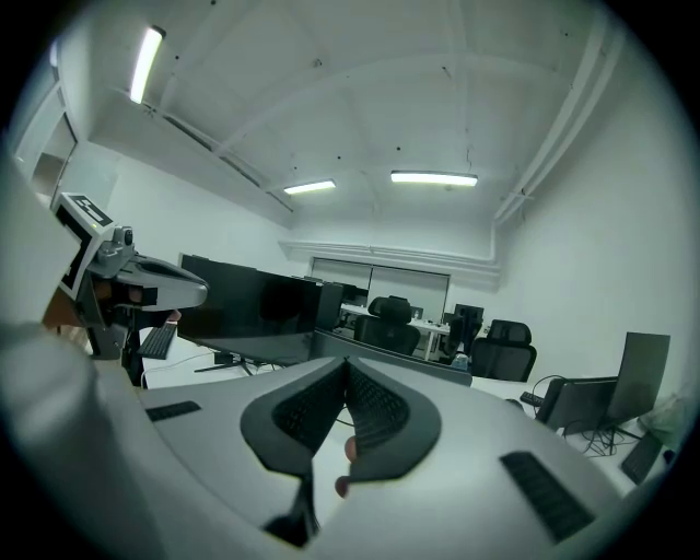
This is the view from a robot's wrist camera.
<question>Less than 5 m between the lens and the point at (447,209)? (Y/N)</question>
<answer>Y</answer>
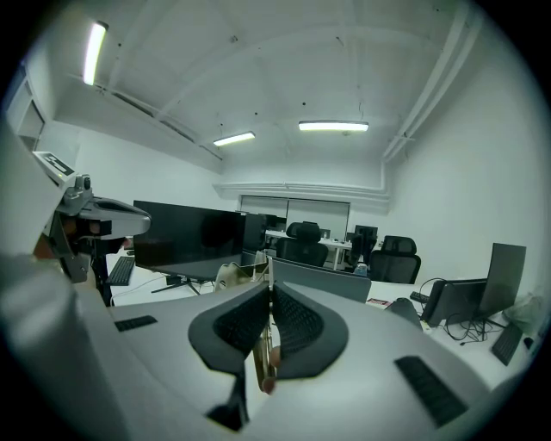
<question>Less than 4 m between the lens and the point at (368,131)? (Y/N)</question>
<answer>Y</answer>
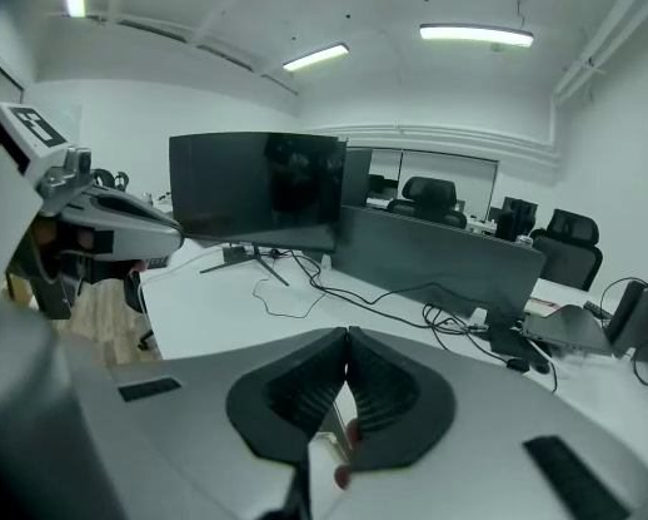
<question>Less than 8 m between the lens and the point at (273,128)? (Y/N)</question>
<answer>Y</answer>
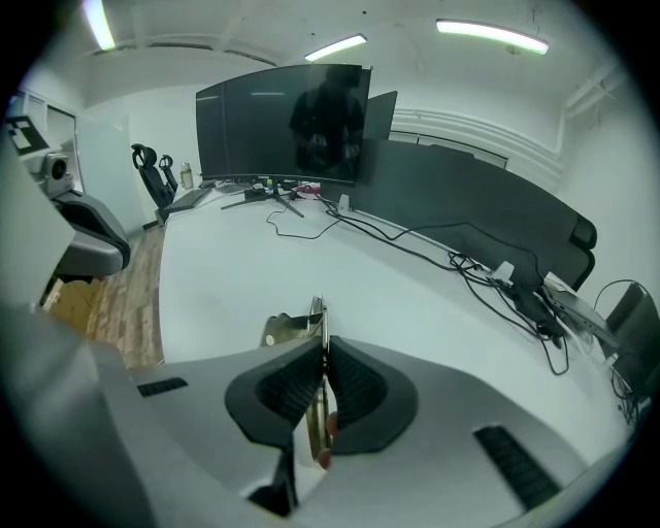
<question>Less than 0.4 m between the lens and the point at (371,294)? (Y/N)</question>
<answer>Y</answer>
